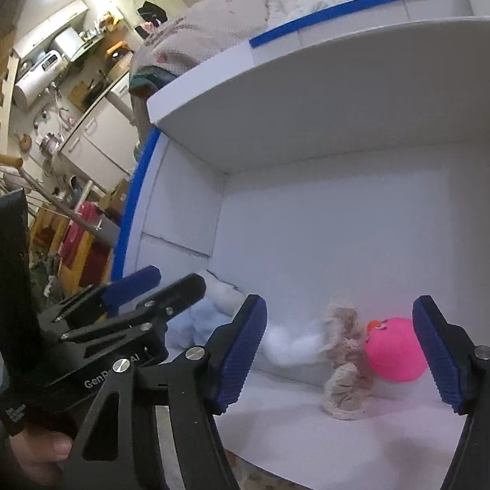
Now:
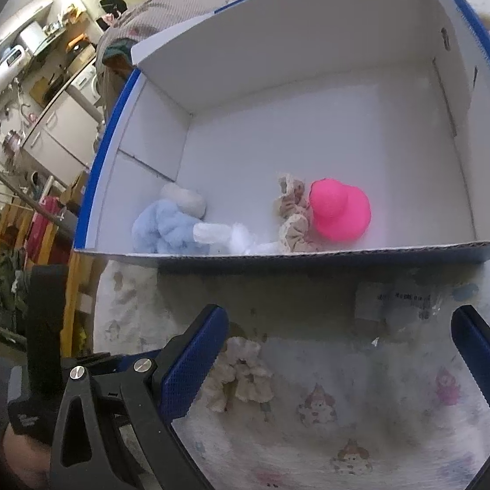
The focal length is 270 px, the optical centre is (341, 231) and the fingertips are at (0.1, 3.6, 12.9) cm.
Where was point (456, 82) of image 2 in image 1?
out of view
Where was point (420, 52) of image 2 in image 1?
out of view
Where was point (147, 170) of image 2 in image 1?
[177, 249]
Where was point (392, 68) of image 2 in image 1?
[464, 145]
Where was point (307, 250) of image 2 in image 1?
[354, 407]
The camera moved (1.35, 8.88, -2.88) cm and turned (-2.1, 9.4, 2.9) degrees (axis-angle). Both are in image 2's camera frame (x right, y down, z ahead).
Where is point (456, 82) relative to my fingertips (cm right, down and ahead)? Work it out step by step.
Match in image 1: out of view, so can't triangulate
Depth ≈ 18.4 cm
Right of the camera ≈ 9.5 cm
Down from the camera ≈ -12.3 cm
From the fingertips = (right, down, depth) − fingertips = (9.5, -12.3, 18.4) − (0.1, 3.6, 12.9) = (9.4, -15.9, 5.5) cm
Between the fingers? no
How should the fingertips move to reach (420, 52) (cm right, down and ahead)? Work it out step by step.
Match in image 1: out of view, so can't triangulate
Depth ≈ 22.7 cm
Right of the camera ≈ 8.2 cm
Down from the camera ≈ -18.5 cm
From the fingertips = (right, down, depth) − fingertips = (8.2, -18.5, 22.7) − (0.1, 3.6, 12.9) = (8.1, -22.1, 9.8) cm
Between the fingers? no
